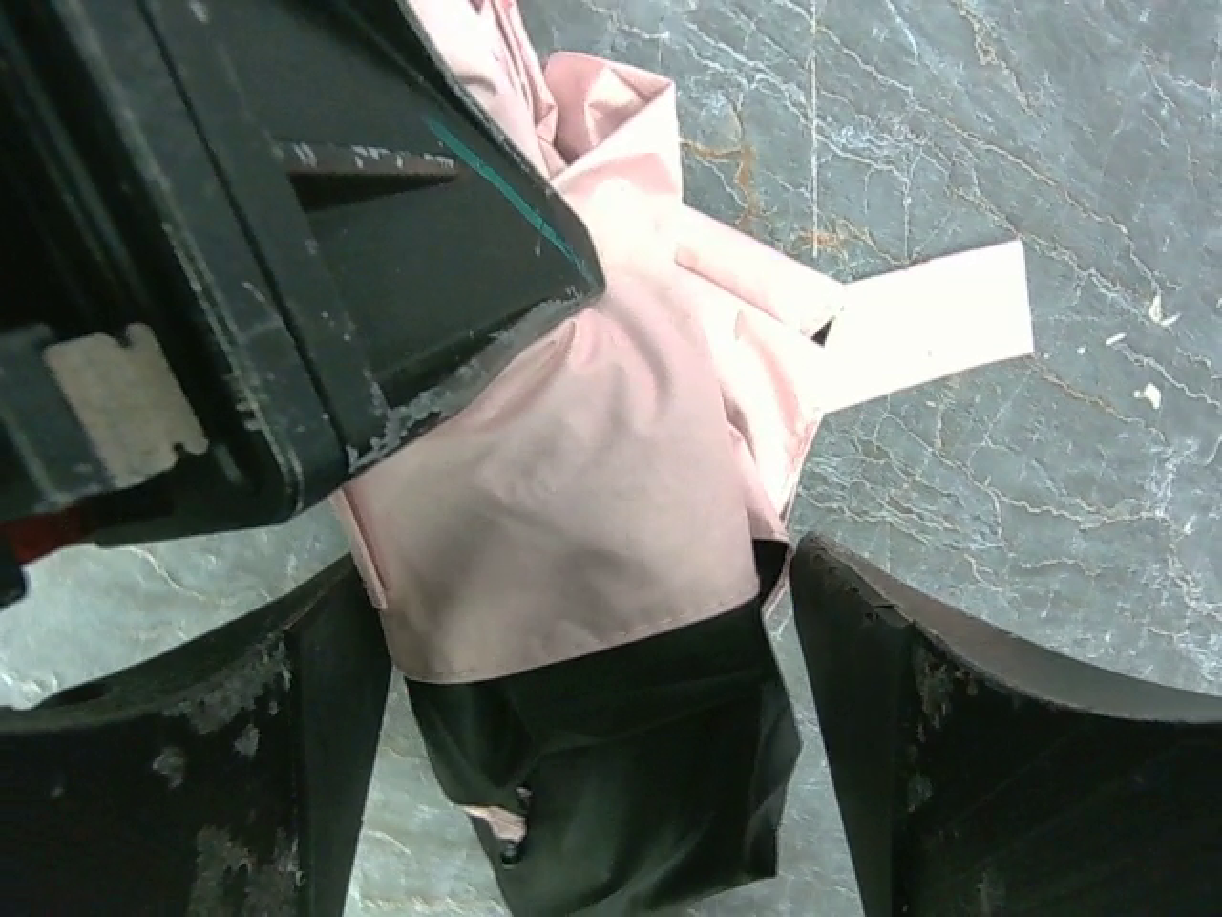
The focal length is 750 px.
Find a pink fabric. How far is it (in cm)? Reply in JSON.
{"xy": [579, 516], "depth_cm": 11.7}
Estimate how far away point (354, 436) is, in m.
0.055
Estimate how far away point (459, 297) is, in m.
0.090
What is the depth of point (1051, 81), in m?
0.200
